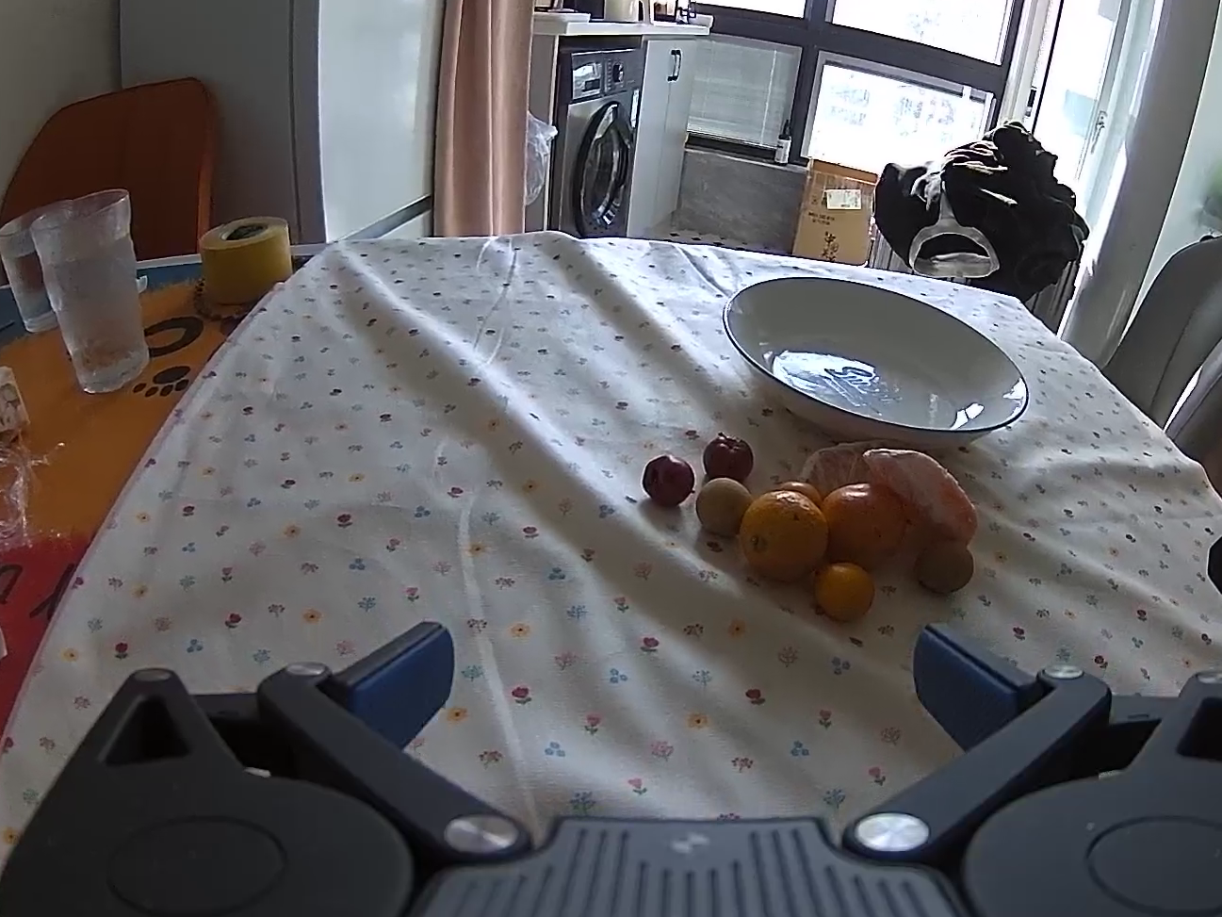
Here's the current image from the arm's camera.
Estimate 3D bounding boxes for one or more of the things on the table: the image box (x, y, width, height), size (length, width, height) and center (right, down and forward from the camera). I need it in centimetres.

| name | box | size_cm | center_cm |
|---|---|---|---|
| orange fruit | [814, 564, 60, 59] | [2.6, 1.7, 1.8] | [9.8, 5.9, 28.3] |
| orange fruit | [739, 490, 88, 91] | [3.6, 2.2, 3.6] | [7.3, 3.8, 29.5] |

